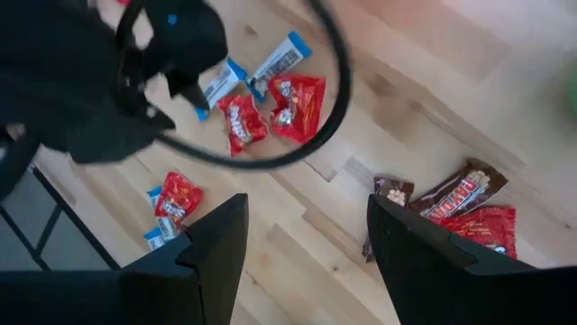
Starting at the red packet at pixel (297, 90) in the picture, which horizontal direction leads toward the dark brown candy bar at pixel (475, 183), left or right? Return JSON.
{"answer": "right"}
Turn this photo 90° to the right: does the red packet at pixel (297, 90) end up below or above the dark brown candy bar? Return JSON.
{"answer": "above"}
